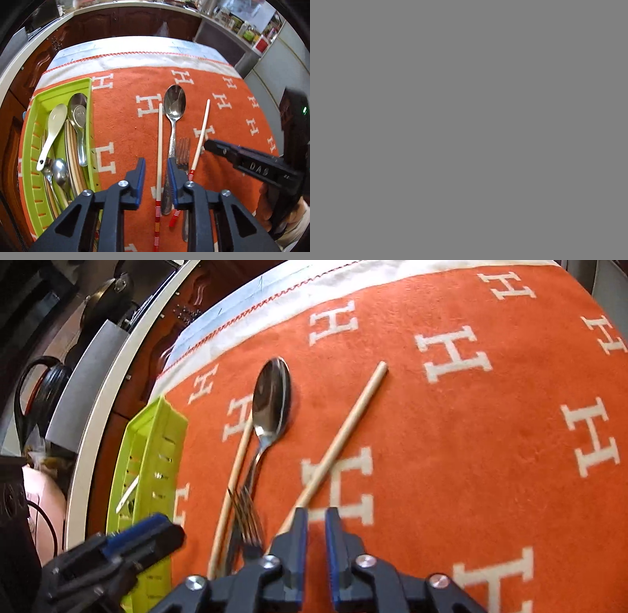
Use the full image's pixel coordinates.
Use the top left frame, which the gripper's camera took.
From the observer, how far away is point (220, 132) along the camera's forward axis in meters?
0.20

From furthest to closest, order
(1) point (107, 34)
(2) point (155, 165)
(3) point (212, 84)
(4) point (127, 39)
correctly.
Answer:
1. (1) point (107, 34)
2. (4) point (127, 39)
3. (3) point (212, 84)
4. (2) point (155, 165)

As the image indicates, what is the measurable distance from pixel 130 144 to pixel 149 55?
0.24m

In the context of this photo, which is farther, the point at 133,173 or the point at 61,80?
the point at 61,80

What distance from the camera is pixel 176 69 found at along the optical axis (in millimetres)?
255

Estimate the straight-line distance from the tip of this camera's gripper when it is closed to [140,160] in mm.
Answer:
22

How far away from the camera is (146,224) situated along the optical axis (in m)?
0.12

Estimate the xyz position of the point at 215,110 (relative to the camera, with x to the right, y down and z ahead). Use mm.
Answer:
(129, -44, 224)

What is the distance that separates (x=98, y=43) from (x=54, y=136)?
333 millimetres

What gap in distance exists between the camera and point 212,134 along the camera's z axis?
197 mm

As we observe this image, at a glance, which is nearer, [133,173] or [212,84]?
[133,173]

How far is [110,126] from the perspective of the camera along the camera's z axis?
0.564 ft

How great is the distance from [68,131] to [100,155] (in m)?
0.06

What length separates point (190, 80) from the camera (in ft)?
0.81

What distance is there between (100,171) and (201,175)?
148 mm

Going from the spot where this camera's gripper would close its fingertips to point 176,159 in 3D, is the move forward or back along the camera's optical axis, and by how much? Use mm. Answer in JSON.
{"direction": "forward", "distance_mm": 35}

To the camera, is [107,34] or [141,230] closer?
[141,230]

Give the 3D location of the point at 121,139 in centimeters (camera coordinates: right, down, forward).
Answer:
(-4.7, 1.2, 16.6)

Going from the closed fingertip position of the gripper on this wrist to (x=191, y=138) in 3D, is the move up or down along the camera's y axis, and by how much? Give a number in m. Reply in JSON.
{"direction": "up", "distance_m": 0.024}

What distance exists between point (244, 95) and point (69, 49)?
60.1cm

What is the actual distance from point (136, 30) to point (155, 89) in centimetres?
93.4

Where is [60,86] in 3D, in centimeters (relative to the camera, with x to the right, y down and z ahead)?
(-14.8, -7.2, 13.5)

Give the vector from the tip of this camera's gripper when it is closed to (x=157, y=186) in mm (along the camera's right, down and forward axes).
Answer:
(4, 38, 16)

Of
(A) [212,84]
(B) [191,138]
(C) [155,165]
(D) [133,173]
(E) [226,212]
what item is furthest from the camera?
(A) [212,84]

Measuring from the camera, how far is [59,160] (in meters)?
0.13

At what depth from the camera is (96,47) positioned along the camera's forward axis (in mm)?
268

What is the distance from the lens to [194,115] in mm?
207
